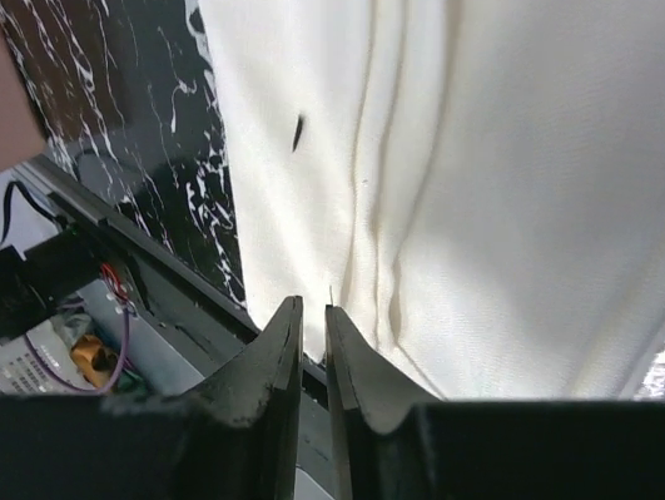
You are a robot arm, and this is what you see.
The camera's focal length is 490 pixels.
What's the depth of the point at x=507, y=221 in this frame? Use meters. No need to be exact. 0.14 m
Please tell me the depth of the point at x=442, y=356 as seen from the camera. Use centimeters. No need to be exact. 19 cm
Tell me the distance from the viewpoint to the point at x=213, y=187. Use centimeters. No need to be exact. 27 cm
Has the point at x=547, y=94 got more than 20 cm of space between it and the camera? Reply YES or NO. NO
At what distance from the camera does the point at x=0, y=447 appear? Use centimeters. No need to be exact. 3 cm
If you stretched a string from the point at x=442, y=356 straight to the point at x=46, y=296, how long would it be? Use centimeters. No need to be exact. 44 cm
